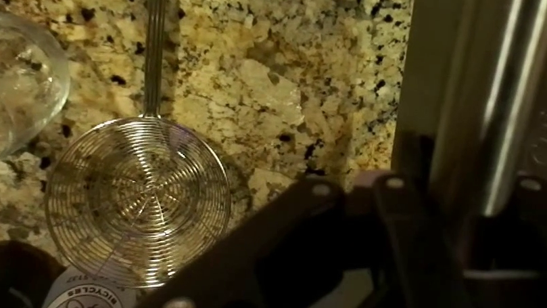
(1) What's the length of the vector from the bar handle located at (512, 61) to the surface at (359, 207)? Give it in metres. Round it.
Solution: ~0.05 metres.
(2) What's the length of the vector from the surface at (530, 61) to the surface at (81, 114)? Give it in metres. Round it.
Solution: ~0.39 metres.
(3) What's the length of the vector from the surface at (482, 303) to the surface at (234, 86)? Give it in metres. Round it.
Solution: ~0.35 metres.
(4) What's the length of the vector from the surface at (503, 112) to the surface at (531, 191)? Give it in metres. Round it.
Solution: ~0.03 metres.
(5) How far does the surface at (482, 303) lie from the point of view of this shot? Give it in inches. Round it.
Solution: ~3 inches.
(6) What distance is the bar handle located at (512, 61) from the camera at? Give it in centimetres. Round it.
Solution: ~9 centimetres.
